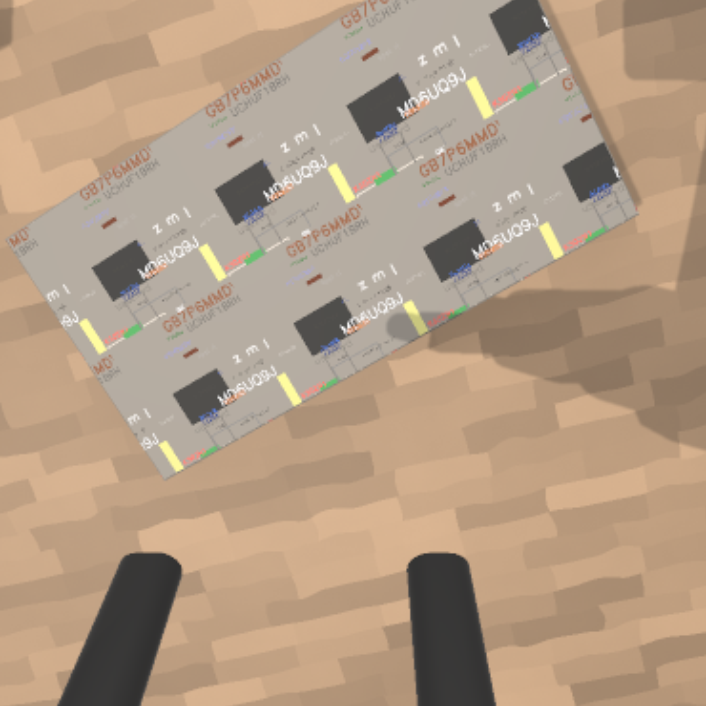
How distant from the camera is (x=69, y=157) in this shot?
11.10 inches

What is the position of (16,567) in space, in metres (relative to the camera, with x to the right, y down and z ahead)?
(-0.172, 0.110, 0.310)

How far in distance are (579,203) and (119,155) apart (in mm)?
196

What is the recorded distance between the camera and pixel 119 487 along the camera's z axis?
0.987 ft

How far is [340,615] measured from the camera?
0.303 m

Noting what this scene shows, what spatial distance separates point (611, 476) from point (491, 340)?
8.7 cm

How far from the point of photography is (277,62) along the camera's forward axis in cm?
24.9

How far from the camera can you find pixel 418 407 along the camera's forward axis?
0.287m

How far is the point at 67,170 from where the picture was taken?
28.3 cm

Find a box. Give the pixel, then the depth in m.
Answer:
(331, 207), 0.255 m

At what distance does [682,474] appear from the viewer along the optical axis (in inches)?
11.19

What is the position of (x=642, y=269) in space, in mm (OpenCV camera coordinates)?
(127, -36, 274)

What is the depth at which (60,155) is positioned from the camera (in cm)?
28.2
